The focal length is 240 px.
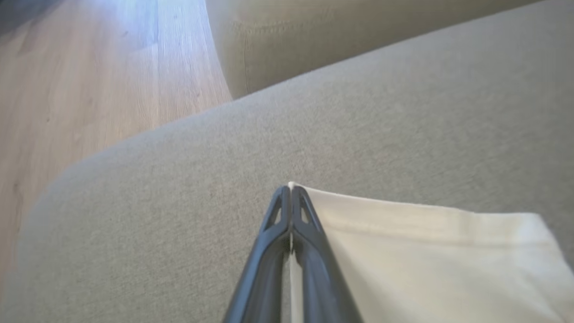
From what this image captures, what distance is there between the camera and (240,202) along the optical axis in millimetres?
166

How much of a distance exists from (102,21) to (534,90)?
1.398 m

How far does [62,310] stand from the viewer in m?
0.158

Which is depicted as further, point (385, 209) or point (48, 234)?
point (48, 234)

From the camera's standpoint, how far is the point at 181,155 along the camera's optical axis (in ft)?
0.655

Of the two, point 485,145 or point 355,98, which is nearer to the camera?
point 485,145

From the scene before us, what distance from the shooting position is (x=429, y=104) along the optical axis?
173 millimetres

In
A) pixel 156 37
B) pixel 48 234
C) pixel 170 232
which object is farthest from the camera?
pixel 156 37

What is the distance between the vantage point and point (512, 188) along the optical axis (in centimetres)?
13.5

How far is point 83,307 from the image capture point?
0.511 ft

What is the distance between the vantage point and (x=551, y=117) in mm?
150

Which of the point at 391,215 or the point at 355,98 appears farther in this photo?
the point at 355,98

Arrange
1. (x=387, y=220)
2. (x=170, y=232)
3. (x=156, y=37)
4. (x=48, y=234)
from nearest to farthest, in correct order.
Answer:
(x=387, y=220) < (x=170, y=232) < (x=48, y=234) < (x=156, y=37)

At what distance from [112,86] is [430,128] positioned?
3.207 ft

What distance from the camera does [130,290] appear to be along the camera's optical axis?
0.154 meters

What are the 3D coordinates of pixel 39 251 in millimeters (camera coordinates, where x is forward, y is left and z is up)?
(188, 207, -75)

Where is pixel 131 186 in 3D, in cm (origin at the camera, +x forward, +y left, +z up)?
(19.5, 12.9, -2.1)

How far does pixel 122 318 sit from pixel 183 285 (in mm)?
45

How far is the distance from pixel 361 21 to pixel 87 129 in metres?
0.859

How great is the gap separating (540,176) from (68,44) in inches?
56.93

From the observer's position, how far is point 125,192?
0.193 meters

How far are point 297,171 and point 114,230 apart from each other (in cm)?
14.6

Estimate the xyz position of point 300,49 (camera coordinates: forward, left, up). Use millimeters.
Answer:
(346, -19, 167)
